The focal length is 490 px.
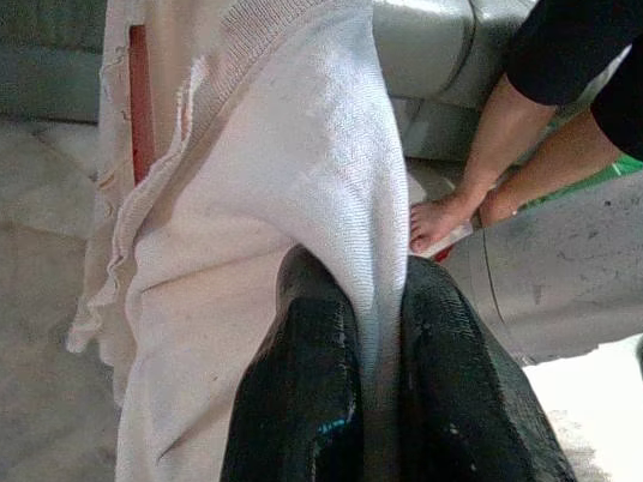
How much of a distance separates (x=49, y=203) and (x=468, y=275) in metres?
0.822

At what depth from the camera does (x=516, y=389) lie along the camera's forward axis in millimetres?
60

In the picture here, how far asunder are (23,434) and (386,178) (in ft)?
2.498

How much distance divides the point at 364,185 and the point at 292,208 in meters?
0.013

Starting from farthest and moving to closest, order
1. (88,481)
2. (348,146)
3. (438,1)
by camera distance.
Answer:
(438,1) → (88,481) → (348,146)

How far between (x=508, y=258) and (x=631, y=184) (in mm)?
77

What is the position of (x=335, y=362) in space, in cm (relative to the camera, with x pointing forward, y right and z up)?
(6.1, 0.2, -1.5)

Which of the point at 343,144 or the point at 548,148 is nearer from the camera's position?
the point at 343,144

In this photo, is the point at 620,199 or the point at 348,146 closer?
the point at 348,146

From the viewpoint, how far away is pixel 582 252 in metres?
0.263

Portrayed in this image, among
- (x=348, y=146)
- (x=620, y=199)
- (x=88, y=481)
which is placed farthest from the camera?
(x=88, y=481)

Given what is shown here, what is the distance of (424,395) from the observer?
0.060 m

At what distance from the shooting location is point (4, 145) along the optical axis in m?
0.909

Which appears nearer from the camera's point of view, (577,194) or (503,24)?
(577,194)

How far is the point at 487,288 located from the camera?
303mm

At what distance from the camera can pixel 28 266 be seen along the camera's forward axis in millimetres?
811

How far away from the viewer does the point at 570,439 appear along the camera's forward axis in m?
0.937

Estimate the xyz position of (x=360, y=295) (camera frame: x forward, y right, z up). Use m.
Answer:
(0.071, 0.006, -0.008)

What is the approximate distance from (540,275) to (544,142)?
78.6cm

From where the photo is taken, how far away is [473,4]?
870 mm

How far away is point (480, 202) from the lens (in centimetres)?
107.5

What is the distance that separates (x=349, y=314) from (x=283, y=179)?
31 mm

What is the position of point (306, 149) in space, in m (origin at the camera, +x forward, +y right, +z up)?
(0.086, -0.003, 0.016)
